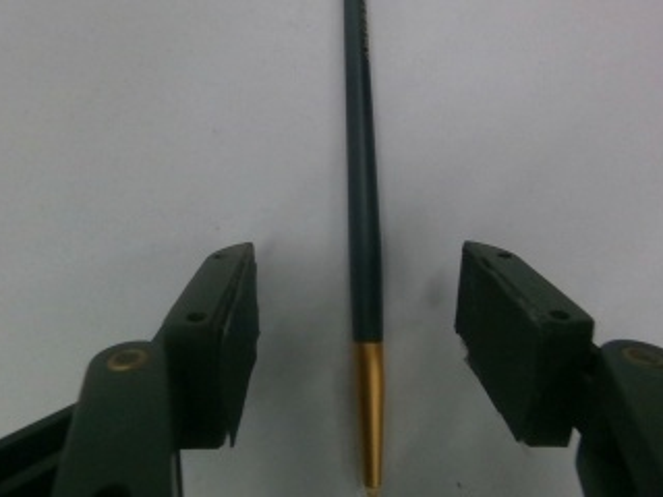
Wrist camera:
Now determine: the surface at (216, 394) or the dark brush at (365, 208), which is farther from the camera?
Seen from the camera, of the surface at (216, 394) and the dark brush at (365, 208) the further one is the dark brush at (365, 208).
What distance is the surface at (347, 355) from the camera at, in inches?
In this image, the depth of the surface at (347, 355) is roughly 5in.
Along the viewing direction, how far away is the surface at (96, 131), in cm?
The surface at (96, 131) has a depth from the camera of 12cm.
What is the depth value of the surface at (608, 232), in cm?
The z-distance from the camera to the surface at (608, 232) is 13cm.
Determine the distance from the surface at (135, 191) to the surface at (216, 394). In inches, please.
The actual distance between the surface at (135, 191) and the surface at (216, 394) is close to 3in.
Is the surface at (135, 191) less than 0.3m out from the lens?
yes
